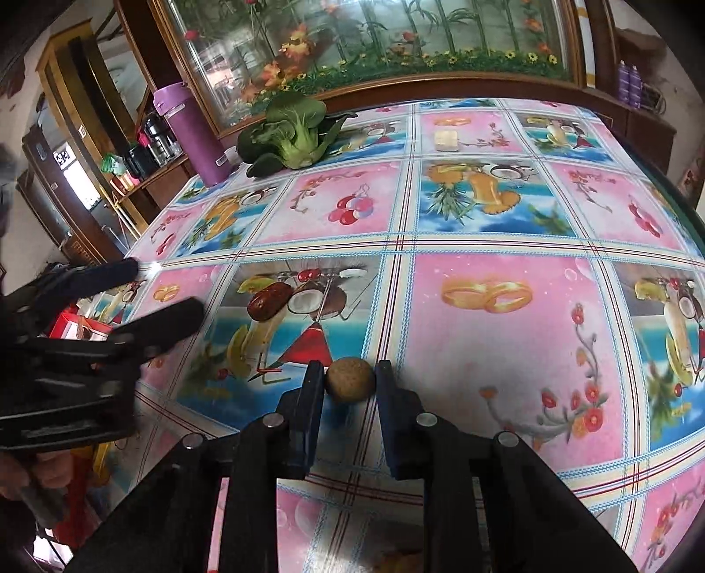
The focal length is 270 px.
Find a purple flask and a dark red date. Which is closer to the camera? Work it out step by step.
Purple flask: at (194, 132), depth ≈ 34.3 cm
Dark red date: at (267, 300), depth ≈ 18.2 cm
Comparison: 18.2 < 34.3
Answer: dark red date
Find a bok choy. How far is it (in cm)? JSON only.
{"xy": [290, 132], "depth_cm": 28.0}
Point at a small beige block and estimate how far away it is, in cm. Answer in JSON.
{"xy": [445, 138], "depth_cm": 24.3}
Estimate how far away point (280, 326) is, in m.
0.167
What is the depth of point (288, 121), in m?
0.277
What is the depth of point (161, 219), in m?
0.385
